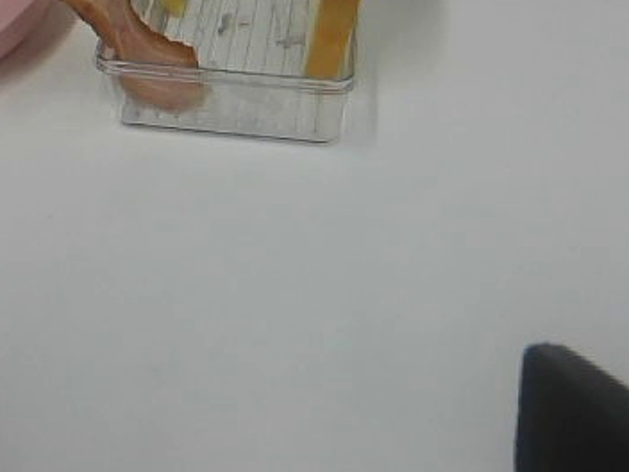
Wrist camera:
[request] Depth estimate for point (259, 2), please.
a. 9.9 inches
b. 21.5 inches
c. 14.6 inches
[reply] b
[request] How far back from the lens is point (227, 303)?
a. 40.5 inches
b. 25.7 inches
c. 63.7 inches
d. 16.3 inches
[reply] d
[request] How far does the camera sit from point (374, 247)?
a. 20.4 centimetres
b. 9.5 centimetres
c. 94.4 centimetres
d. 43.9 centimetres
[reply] d
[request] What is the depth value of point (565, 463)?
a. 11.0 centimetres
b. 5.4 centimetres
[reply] a
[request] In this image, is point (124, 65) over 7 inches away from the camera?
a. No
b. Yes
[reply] b
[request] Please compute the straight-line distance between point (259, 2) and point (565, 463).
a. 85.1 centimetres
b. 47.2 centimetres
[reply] b
